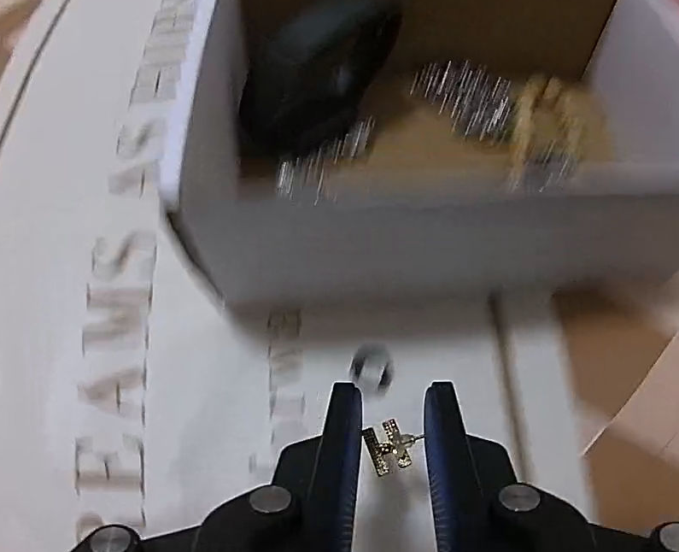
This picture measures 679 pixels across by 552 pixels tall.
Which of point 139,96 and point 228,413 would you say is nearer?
point 228,413

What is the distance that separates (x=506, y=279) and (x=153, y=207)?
0.139m

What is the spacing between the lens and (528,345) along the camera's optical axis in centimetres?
17.5

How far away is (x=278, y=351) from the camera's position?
176 mm

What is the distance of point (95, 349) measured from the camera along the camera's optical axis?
17.6 centimetres

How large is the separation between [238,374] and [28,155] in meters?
0.155

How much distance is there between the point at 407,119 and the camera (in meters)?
0.218

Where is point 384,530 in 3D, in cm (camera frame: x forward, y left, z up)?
(14.9, -1.3, -7.9)

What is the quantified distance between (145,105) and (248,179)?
2.95 inches

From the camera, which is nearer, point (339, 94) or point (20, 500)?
point (20, 500)

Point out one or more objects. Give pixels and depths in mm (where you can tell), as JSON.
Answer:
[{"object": "black pouch", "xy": [319, 69], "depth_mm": 180}, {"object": "white cardboard box", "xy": [455, 227], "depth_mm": 138}, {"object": "small gold H-shaped earring", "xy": [387, 446]}, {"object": "silver ring", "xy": [372, 367]}]

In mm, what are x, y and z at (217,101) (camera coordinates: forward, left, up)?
(162, 41, 56)

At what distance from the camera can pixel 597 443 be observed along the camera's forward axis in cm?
15.8

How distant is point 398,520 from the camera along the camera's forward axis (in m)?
0.150

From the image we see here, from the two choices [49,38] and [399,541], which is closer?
[399,541]

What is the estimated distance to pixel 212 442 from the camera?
162mm

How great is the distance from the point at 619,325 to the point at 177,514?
6.70 inches

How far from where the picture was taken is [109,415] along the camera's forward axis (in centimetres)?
16.5
